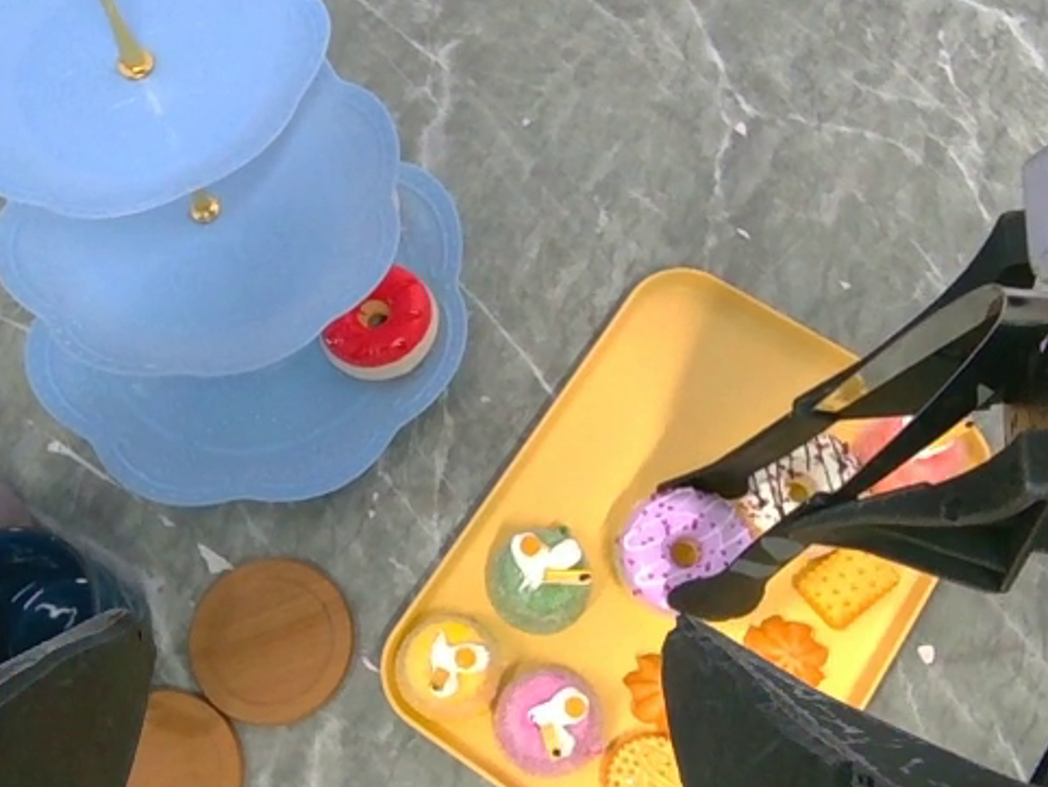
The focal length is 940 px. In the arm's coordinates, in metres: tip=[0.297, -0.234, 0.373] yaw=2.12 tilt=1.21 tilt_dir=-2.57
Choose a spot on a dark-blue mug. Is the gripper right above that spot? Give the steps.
Dark-blue mug: at (16, 585)
Where the gripper would land: (466, 774)
Offset right in the image ≈ -0.232 m
Offset up in the image ≈ 0.090 m
Image right, in the arm's axes = (cos(yaw), sin(yaw)) = (cos(2.12), sin(2.12)) = (-0.522, 0.853)
Image up, in the arm's axes = (-sin(yaw), cos(yaw)) = (-0.853, -0.522)
Move = offset right * image right + offset up * image up = -0.232 * (-0.522, 0.853) + 0.090 * (-0.853, -0.522) = (0.044, -0.245) m
New position = tip + move = (0.297, -0.234) + (0.044, -0.245) = (0.341, -0.479) m
Distance to move = sqrt(0.044^2 + (-0.245)^2) = 0.249 m
Lined up (within 0.02 m)? 0.249 >= 0.02, so no
